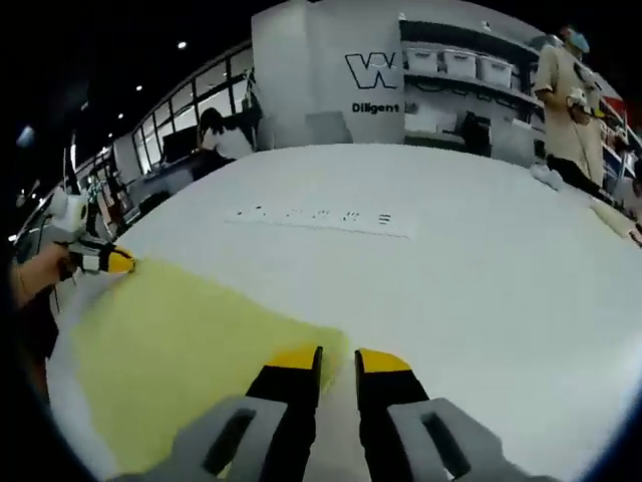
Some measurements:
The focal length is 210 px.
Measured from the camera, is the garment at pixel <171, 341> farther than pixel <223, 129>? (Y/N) N.
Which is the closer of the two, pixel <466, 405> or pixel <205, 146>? pixel <466, 405>
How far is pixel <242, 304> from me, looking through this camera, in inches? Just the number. 6.6
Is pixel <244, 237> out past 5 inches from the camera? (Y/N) Y.
